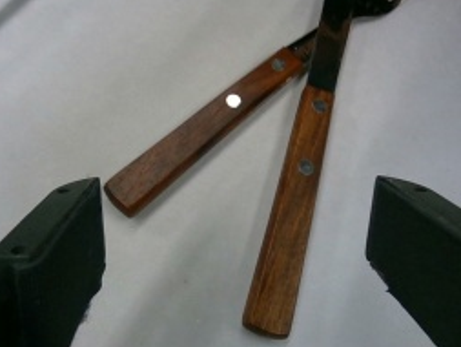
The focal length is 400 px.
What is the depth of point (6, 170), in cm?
15.7
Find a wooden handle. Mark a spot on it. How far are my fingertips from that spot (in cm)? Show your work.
Where the fingertips would meet: at (239, 200), depth ~ 11.4 cm
Wooden handle: at (268, 311), depth ~ 13.2 cm
Forward = object depth - fingertip depth = 13.2 - 11.4 = 1.8 cm
Right of the fingertips ~ 1.1 cm
Down from the fingertips ~ 3.8 cm
Distance = sqrt(forward**2 + right**2 + down**2) = sqrt(1.8**2 + 1.1**2 + 3.8**2) = 4.3 cm
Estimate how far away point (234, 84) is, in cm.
16.3
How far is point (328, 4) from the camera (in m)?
0.183
